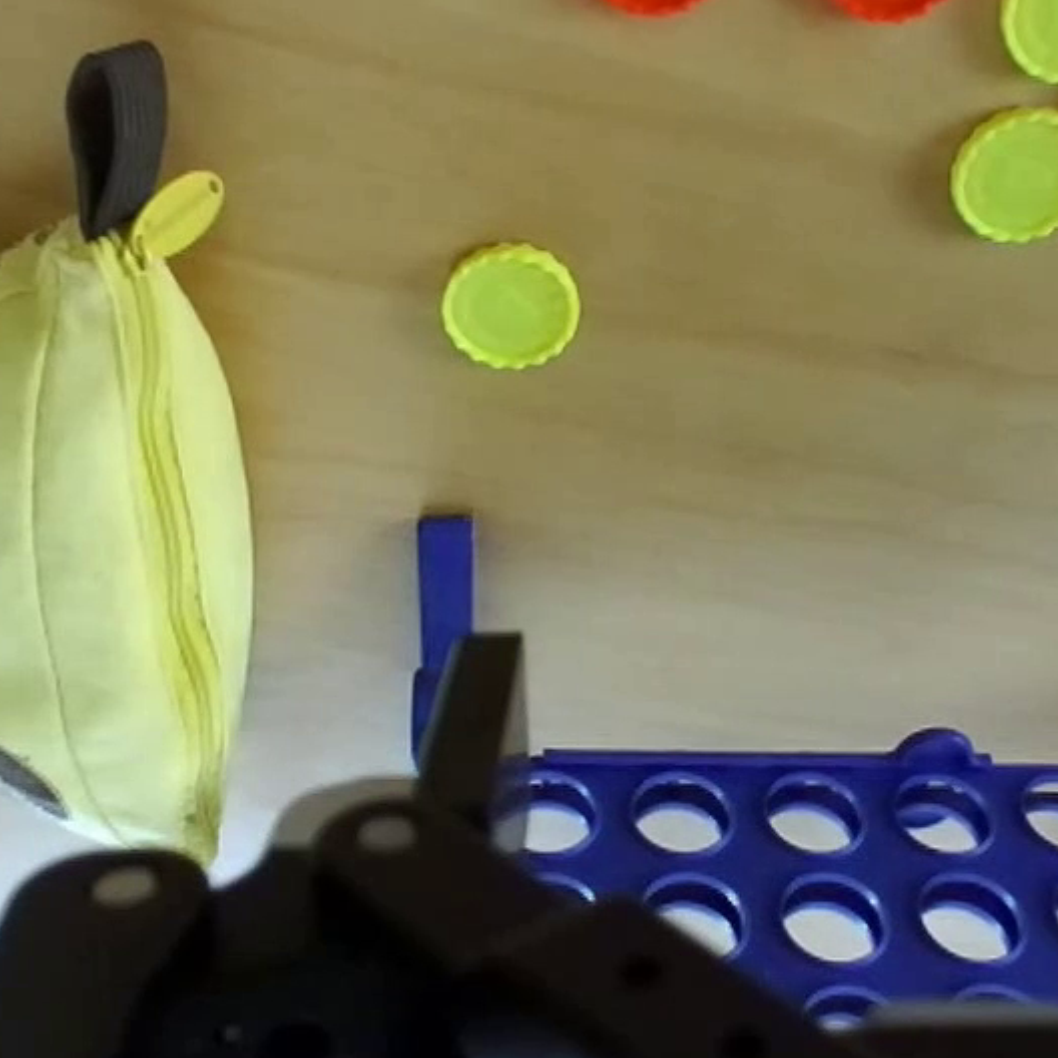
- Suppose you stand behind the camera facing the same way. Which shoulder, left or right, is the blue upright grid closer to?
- Right
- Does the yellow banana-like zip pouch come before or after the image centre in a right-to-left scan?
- After
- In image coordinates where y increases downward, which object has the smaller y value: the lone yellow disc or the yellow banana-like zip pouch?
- The lone yellow disc
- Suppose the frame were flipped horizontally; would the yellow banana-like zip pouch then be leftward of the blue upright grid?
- No
